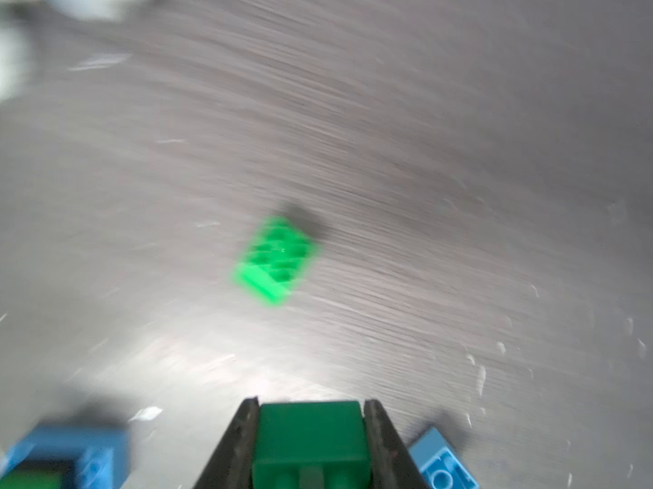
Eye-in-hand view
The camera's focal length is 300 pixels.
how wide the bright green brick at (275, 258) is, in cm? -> about 3.3cm
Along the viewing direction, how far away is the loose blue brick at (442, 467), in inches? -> about 7.3in
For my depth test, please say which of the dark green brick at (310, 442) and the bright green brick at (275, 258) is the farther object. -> the bright green brick
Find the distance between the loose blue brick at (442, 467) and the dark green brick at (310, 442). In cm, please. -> about 15.4cm
